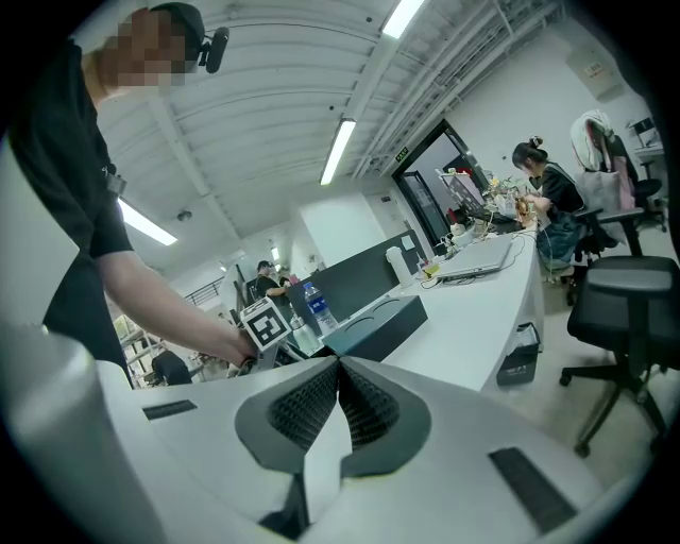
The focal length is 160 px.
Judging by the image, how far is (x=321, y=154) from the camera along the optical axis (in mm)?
2262

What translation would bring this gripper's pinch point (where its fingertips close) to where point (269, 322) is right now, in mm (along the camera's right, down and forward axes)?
(-119, 30, 156)

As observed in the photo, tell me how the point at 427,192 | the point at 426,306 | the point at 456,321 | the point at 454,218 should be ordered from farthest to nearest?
the point at 427,192 > the point at 454,218 > the point at 426,306 > the point at 456,321

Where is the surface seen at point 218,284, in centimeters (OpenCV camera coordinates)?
(-273.2, 19.7, 307.2)

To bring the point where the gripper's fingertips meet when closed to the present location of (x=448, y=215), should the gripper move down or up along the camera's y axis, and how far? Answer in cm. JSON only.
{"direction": "up", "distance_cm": 49.1}

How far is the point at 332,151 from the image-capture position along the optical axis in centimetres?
176.5

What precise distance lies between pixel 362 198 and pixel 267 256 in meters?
2.617

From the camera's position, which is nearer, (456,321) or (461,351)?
(461,351)

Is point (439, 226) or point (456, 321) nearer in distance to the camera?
point (456, 321)

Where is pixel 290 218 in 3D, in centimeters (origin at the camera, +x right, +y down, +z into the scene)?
(-111.0, -125.7, 334.0)

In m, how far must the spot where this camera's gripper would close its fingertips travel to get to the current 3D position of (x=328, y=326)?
0.474

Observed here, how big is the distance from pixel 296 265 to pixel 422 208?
3.315 meters

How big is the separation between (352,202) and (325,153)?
1.063m

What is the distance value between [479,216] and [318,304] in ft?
3.549

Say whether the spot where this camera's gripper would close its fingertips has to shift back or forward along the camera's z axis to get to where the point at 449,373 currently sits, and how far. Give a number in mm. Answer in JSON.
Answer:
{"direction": "forward", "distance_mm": 84}

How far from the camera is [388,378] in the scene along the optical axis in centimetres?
7.2

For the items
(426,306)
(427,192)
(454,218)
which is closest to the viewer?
(426,306)

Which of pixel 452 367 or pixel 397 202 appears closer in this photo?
pixel 452 367

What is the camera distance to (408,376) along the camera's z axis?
0.074 meters

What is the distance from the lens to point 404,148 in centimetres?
237.3

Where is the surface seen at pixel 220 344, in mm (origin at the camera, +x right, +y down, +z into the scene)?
(-210, 121, 229)

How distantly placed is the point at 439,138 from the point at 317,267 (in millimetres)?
3601

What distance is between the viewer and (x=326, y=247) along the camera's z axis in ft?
9.022

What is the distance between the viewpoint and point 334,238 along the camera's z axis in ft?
9.219

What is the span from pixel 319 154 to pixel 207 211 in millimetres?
2008

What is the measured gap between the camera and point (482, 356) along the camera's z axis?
178 millimetres

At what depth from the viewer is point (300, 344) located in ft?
1.814
